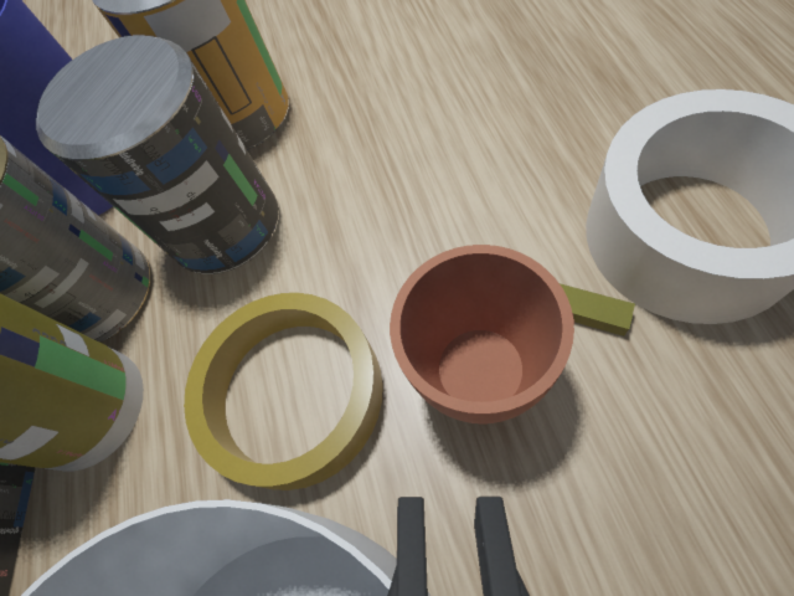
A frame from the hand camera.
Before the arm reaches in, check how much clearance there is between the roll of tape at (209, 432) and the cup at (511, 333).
19 mm
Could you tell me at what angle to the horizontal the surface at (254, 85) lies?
90 deg
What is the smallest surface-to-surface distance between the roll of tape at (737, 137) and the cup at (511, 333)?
48 mm
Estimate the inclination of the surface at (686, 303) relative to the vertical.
0 deg
